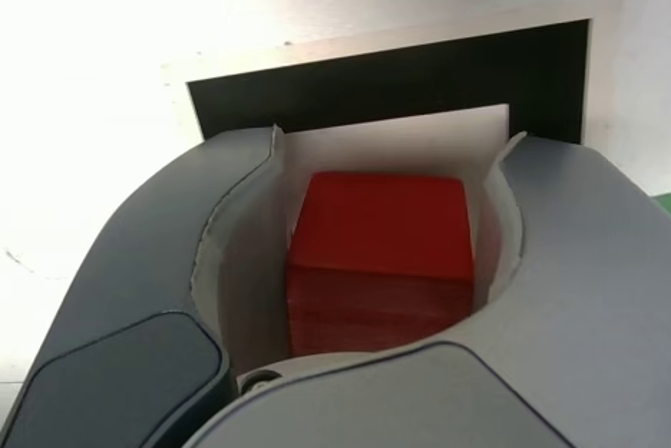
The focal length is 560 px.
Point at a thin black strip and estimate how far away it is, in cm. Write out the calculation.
Location: (531, 69)
Opposite edges: (223, 76), (585, 81)
Span in pixels = sqrt((585 - 223)**2 + (81 - 76)**2) = 362 px
True span ~ 8.9 cm
Depth = focal length * true span / span in pixels = 560 * 8.9 / 362 = 13.8 cm
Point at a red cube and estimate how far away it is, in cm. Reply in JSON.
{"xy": [380, 276], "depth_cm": 11.7}
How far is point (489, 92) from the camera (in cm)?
13.8
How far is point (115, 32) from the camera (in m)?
0.141
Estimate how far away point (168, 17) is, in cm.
13.8
